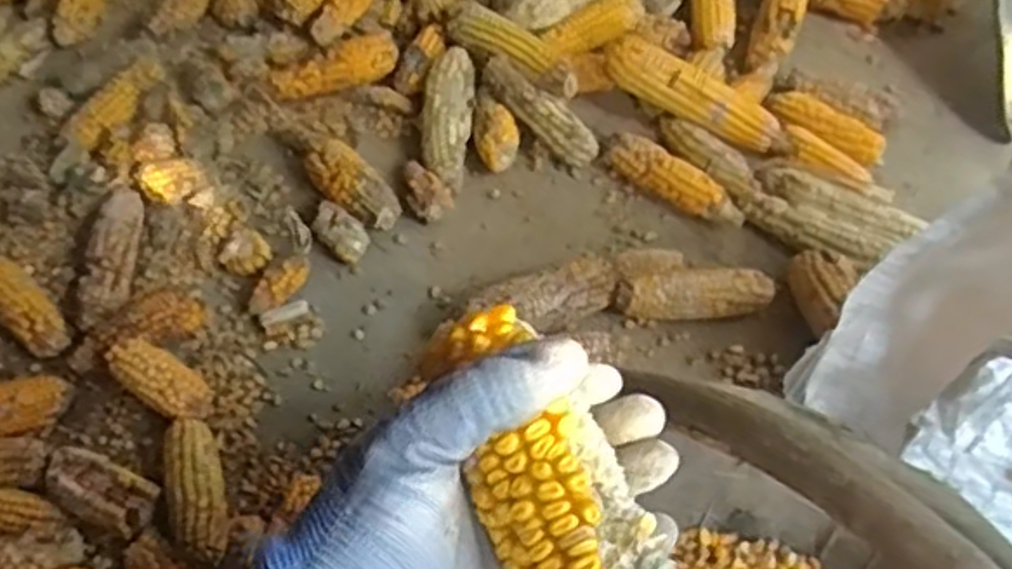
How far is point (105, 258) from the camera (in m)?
0.853
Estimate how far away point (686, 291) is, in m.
0.816
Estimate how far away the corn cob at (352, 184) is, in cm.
89.4
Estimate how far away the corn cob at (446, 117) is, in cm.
92.7
